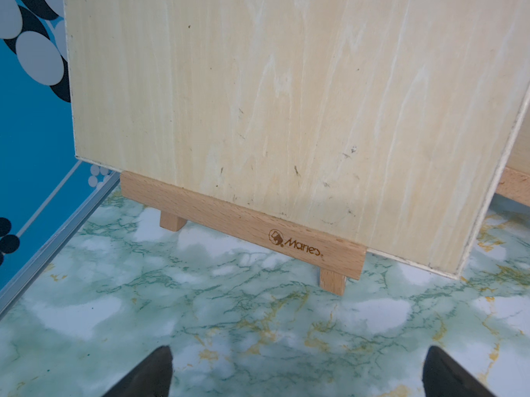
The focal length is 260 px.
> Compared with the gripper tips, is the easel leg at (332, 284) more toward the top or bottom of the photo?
The easel leg at (332, 284) is nearer the top of the photo than the gripper tips.
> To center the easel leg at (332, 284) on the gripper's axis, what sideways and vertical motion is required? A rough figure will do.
The gripper should go 3 cm to the right and 4 cm down.
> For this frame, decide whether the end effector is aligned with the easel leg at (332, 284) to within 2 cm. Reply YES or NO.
NO.
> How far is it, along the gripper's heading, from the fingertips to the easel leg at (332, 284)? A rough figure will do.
Close to 9 cm.
